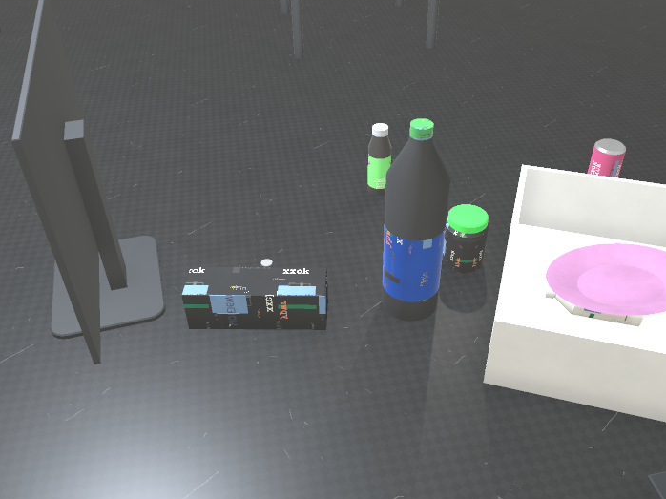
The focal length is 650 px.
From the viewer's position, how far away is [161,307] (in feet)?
3.34

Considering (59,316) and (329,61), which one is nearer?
(59,316)

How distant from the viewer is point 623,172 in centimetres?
132.1

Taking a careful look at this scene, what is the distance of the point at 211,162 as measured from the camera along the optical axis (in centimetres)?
138.2

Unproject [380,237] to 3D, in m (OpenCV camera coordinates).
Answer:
(0.085, -0.022, 1.165)

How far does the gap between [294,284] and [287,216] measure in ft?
0.94

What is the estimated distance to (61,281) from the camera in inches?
42.18

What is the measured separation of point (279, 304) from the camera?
955mm

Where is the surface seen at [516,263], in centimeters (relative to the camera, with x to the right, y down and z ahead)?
(31.0, 2.4, 109.3)

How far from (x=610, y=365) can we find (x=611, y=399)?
0.204ft

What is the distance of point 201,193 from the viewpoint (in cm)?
129.0

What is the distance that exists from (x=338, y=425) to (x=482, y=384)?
21.0 cm

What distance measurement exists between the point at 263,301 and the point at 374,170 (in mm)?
408

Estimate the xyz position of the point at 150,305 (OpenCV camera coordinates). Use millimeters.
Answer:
(-285, 88, 1022)

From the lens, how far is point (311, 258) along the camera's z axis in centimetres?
112.2

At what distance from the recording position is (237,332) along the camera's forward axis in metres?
0.98

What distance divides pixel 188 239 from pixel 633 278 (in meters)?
0.74

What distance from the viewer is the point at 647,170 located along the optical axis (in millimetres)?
1325

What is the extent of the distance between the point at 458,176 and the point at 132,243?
0.64 metres
